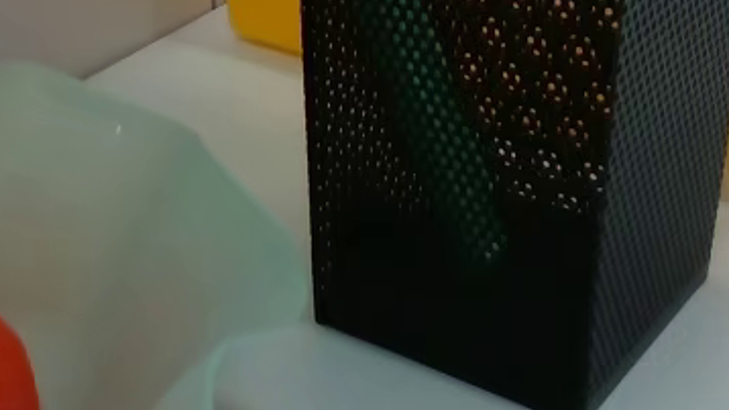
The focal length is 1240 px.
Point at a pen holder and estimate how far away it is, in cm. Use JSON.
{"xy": [522, 29], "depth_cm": 23.2}
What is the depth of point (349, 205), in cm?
28.2
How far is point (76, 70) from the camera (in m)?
0.442
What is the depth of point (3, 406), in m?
0.238
